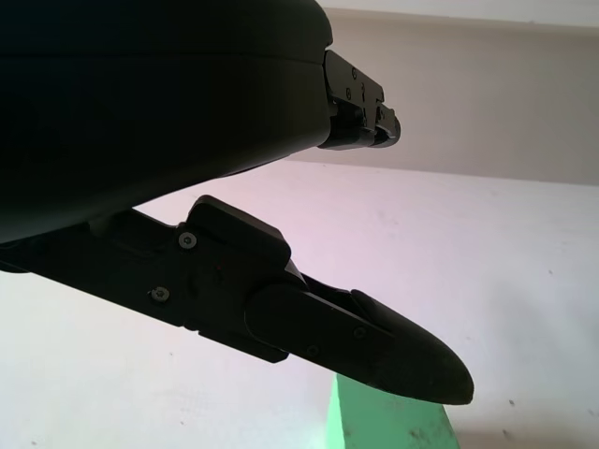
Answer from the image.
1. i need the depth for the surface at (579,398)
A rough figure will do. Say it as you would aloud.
twenty-two centimetres
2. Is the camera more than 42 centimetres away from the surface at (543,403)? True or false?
false
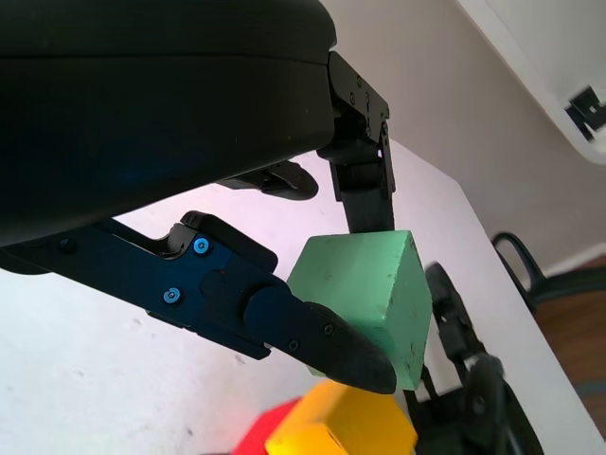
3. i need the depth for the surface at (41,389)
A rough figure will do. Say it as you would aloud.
eighteen centimetres
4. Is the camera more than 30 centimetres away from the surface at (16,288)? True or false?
false
